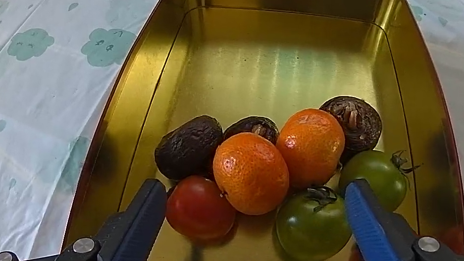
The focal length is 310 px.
**For my lab report, what is the width of the mandarin near (250, 170)? (in millimetres)**
31

